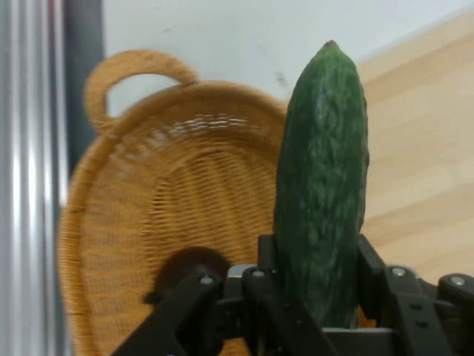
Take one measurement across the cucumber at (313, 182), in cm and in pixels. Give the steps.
Physical span ≈ 3.2 cm
Opposite edges: (276, 180), (365, 186)
Span in the image = sqrt((365 - 276)^2 + (186 - 180)^2) = 89 px
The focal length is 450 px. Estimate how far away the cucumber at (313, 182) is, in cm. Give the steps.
Distance = focal length * physical span / span in the image = 450 * 3.2 / 89 = 16.2 cm
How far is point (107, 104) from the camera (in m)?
0.404
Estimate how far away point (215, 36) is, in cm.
48.0
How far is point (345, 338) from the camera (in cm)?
11.0
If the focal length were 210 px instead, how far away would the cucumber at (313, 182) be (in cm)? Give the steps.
Distance = focal length * physical span / span in the image = 210 * 3.2 / 89 = 7.6 cm
